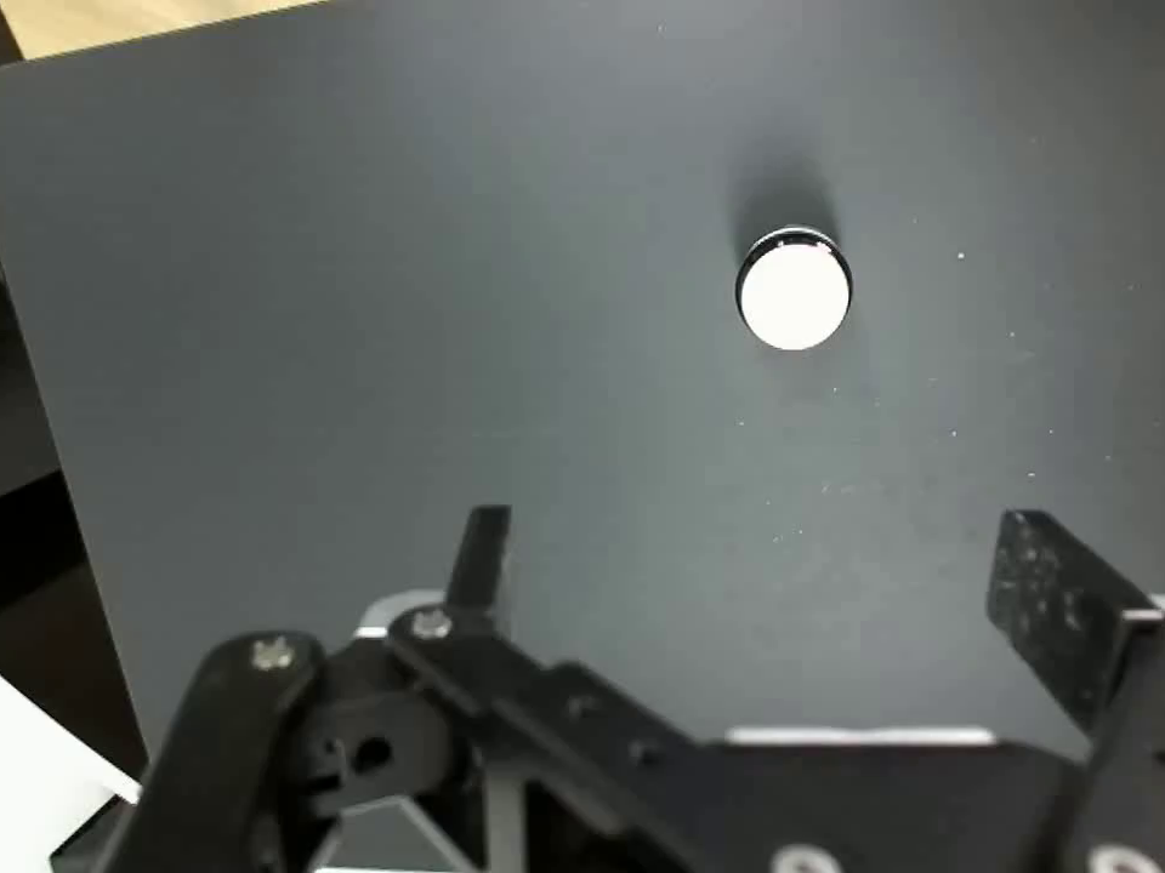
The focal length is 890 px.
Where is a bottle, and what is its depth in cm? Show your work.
Position in the image: (793, 297)
Endpoints: (734, 287), (852, 287)
Apparent span = 852 - 734 = 118 px
Real span ~ 6.0 cm
Depth = focal length * real span / apparent span = 890 * 6.0 / 118 = 45.3 cm
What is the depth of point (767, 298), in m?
0.471
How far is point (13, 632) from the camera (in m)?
1.198
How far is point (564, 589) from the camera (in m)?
0.677
